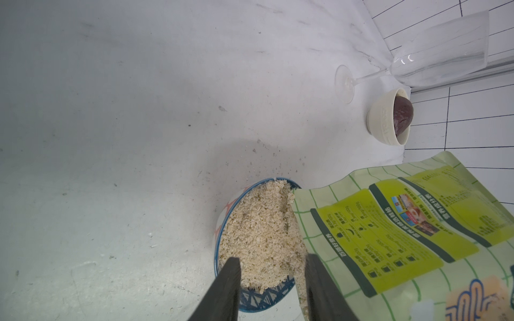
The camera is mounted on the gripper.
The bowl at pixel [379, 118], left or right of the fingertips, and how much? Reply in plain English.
My estimate is 9.2 in right.
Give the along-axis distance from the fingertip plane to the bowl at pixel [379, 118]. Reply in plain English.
Around 11.7 in forward.
